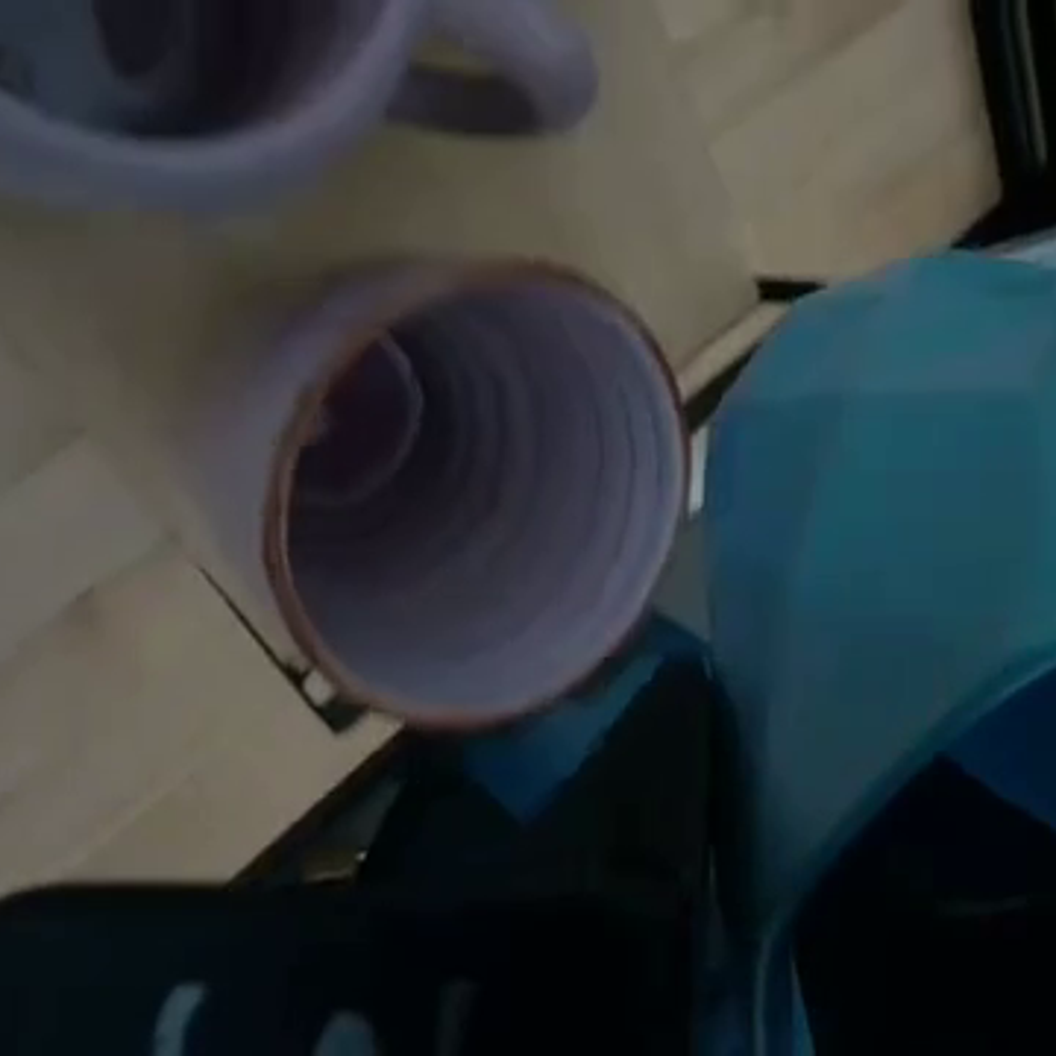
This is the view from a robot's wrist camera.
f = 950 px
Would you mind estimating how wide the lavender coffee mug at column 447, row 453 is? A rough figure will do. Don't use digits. Nine centimetres.
